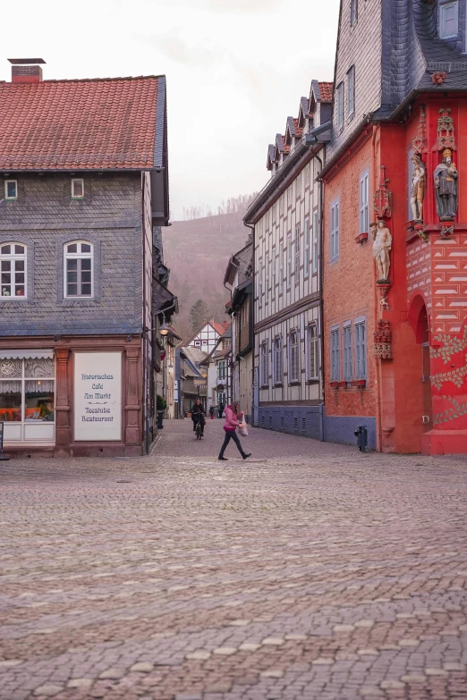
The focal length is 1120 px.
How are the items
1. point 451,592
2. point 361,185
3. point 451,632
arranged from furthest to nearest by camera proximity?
point 361,185 → point 451,592 → point 451,632

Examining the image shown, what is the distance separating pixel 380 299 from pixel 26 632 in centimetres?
2338

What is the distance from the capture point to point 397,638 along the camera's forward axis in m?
6.42

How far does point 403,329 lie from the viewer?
95.8 feet

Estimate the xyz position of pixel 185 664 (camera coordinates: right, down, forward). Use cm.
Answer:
(-25, 165, 586)

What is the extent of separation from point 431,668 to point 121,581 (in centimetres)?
353

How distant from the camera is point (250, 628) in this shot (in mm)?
6746

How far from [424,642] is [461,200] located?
862 inches

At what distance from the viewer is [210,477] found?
21.5 meters

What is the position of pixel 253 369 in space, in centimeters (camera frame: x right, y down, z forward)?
(100, 98, 5584)

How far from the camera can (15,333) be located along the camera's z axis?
30.5m

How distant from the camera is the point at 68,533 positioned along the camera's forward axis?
12023mm

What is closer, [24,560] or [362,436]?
[24,560]

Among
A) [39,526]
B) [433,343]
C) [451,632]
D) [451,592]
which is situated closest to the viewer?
[451,632]

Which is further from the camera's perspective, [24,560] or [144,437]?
[144,437]

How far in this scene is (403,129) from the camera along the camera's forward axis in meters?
29.5

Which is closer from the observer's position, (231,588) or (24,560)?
(231,588)

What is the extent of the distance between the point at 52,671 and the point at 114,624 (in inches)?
48.3

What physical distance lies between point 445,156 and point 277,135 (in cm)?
2249

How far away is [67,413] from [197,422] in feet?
42.7

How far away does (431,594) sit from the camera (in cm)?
788

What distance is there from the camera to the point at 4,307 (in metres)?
30.9

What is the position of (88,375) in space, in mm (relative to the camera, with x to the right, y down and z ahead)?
(-3944, 680, 30375)
